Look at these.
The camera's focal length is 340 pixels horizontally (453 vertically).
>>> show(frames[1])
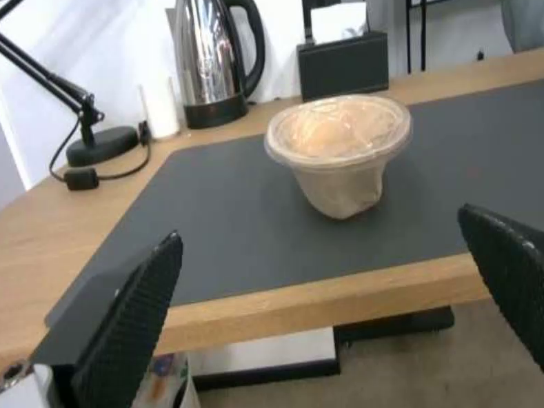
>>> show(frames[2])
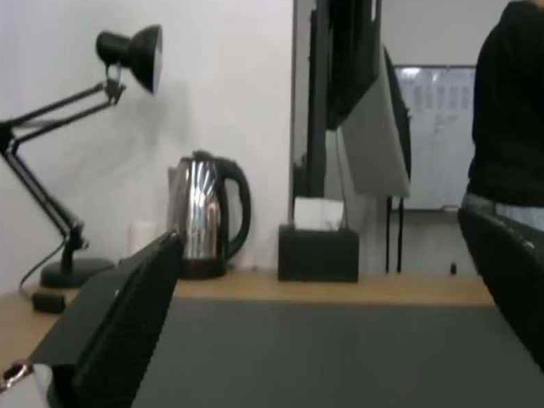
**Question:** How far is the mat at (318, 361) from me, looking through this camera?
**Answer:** The estimated depth of the mat at (318, 361) from the camera is 0.436m.

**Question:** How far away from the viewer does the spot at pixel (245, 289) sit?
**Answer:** From the lens, the spot at pixel (245, 289) is about 0.730m away.

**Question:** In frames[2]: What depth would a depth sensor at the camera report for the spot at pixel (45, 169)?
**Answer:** The camera sees the spot at pixel (45, 169) at a depth of 0.961m.

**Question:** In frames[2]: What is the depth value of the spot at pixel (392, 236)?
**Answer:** Along the camera's viewing axis, the spot at pixel (392, 236) is 2.859m out.

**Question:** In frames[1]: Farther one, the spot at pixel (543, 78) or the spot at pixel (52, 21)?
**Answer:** Seen from the camera, of the spot at pixel (543, 78) and the spot at pixel (52, 21) the further one is the spot at pixel (52, 21).

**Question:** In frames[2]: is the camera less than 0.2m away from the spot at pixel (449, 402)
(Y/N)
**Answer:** N.

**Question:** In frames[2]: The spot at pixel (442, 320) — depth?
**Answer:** Along the camera's viewing axis, the spot at pixel (442, 320) is 0.577m out.

